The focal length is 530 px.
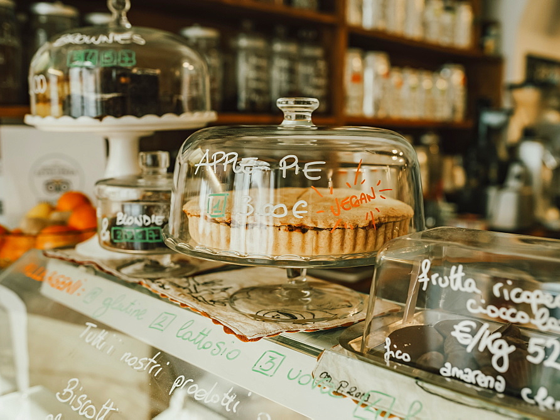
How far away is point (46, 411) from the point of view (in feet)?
2.42

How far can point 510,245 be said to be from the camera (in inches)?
18.1

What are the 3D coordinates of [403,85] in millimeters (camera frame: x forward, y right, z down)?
(2587, 602, -604)

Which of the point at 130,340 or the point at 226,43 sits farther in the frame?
the point at 226,43

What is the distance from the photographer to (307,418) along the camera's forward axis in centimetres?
48

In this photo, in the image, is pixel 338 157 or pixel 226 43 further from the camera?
pixel 226 43

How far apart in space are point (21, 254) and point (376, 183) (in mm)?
755

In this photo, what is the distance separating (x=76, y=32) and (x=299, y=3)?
1.28 meters

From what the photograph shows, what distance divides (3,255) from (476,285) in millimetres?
927

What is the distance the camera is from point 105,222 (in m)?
0.83

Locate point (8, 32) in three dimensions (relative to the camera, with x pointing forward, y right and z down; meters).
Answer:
(1.39, -0.71, -0.47)

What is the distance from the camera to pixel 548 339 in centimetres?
41

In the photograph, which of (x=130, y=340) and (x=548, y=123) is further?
(x=548, y=123)

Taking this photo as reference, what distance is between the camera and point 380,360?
476mm

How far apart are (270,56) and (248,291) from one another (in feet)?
4.65

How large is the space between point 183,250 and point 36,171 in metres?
0.97

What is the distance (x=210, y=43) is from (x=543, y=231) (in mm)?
1870

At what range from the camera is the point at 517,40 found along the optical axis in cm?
309

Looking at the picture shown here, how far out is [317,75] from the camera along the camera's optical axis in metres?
2.12

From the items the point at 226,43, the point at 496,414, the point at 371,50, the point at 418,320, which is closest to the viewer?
the point at 496,414

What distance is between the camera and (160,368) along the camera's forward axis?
62cm

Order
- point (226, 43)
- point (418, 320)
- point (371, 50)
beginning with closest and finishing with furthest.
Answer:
point (418, 320), point (226, 43), point (371, 50)

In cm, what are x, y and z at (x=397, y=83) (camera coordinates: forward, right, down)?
(252, 56, -60)
